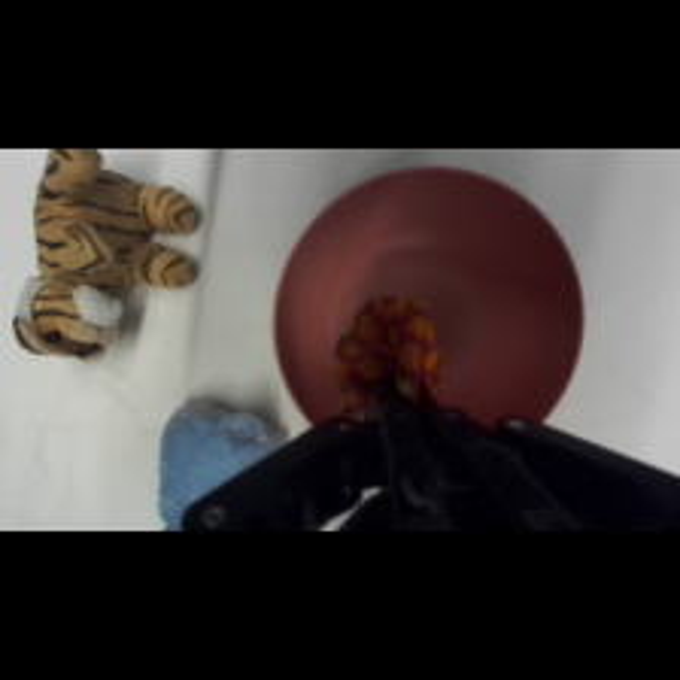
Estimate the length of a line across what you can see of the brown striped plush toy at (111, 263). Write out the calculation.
Physical size ≈ 11.7 cm
Edges: (95, 357), (126, 181)
Apparent size = √((126 − 95)² + (357 − 181)²) = 179 px
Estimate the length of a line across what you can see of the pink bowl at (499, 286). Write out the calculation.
Physical size ≈ 16.7 cm
Edges: (277, 297), (581, 297)
Apparent size = 581 − 277 = 304 px
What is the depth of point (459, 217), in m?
0.228
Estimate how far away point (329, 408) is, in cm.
23.0
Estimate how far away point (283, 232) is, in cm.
26.4
